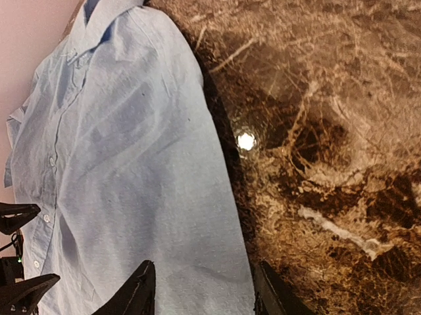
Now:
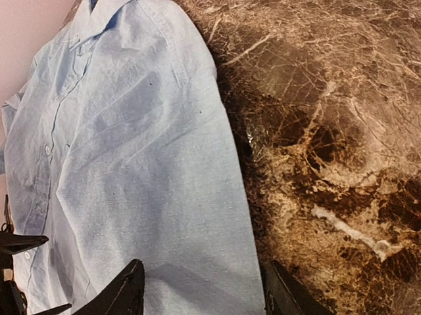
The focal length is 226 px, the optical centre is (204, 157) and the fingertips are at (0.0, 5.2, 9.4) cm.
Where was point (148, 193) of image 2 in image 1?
[141, 199]
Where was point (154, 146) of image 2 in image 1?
[147, 154]
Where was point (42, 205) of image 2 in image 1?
[49, 215]
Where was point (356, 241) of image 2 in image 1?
[345, 241]
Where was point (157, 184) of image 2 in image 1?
[150, 190]
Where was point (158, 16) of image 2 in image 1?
[149, 27]
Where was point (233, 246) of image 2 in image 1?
[224, 247]
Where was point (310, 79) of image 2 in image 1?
[292, 81]
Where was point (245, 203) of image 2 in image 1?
[234, 206]
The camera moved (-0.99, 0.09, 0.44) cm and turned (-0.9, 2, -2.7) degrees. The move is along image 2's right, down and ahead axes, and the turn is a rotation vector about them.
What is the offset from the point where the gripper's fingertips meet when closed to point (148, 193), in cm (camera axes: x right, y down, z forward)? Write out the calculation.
Match in image 1: (141, 199)
Lens distortion: small
Without the rotation = (141, 199) rotated by (0.9, -2, 2.7) degrees = (131, 193)
Parallax in x = 131 - 148 = -17 px
Pixels from centre = 131 - 204 = -73 px
Depth = (focal length · move right - pixels from centre · move ahead) / parallax = (226 · (-0.99) - (-73) · 0.44) / (-17) = (-223.74 - (-32.12)) / (-17) = -191.62 / (-17) = 11.3 cm
Right of the camera = (x - centre x) · depth / focal length = (148 - 204) · 11.3 / 226 = -2.8 cm
Down from the camera = (y - centre y) · depth / focal length = (193 - 157) · 11.3 / 226 = 1.8 cm
From the fingertips = (right, down, depth) - fingertips = (-2.8, 1.8, 11.3) - (0.0, 5.2, 9.4) = (-2.8, -3.4, 1.9) cm
If I closed now, would that point be between the fingertips? no
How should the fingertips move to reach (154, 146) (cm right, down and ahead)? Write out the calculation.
Match in image 1: (147, 154)
Lens distortion: too large to triangulate
Depth ≈ 11.8 cm
Right of the camera = (x - centre x) · depth / focal length = (154 - 204) · 11.8 / 226 = -2.6 cm
Down from the camera = (y - centre y) · depth / focal length = (146 - 157) · 11.8 / 226 = -0.6 cm
From the fingertips = (right, down, depth) - fingertips = (-2.6, -0.6, 11.8) - (0.0, 5.2, 9.4) = (-2.6, -5.8, 2.4) cm
If I closed now, would that point be between the fingertips? no
